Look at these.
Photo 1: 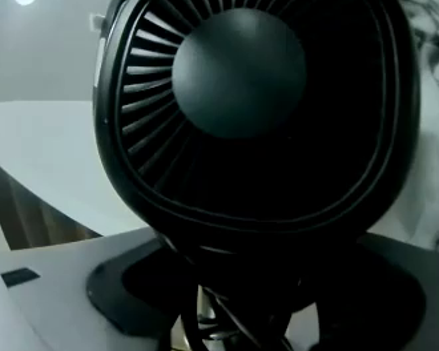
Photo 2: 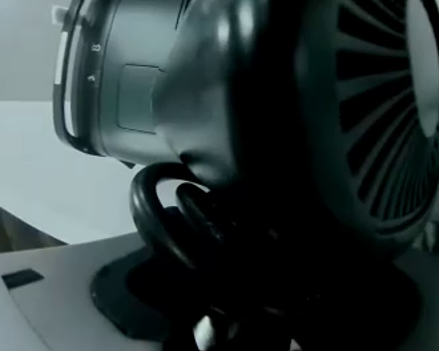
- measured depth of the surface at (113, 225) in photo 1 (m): 0.562
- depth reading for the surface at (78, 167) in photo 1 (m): 0.772
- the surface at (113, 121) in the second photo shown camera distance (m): 0.471
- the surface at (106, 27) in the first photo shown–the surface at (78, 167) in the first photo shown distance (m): 0.574
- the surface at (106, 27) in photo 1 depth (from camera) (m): 0.399
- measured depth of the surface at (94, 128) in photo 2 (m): 0.492
